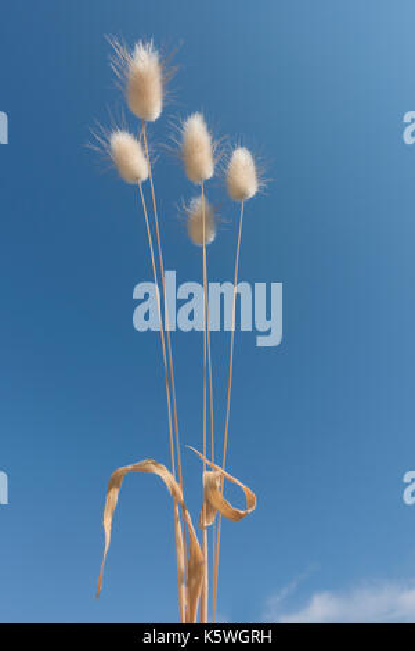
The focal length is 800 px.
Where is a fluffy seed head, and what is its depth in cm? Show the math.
Location: (145, 82)
Opposite edges: (141, 40), (147, 119)
Size in the image = √((147 − 141)² + (119 − 40)²) = 79 px
Physical size ≈ 3.0 cm
Distance = focal length × physical size / size in the image = 800 × 3.0 / 79 = 30.4 cm
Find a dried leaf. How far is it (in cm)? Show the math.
Location: (177, 497)
Opposite edges: (123, 467), (195, 619)
Size in the image = √((195 − 123)² + (619 − 467)²) = 168 px
Physical size ≈ 5.6 cm
Distance = focal length × physical size / size in the image = 800 × 5.6 / 168 = 26.7 cm
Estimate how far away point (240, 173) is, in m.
0.317
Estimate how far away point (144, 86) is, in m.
0.306
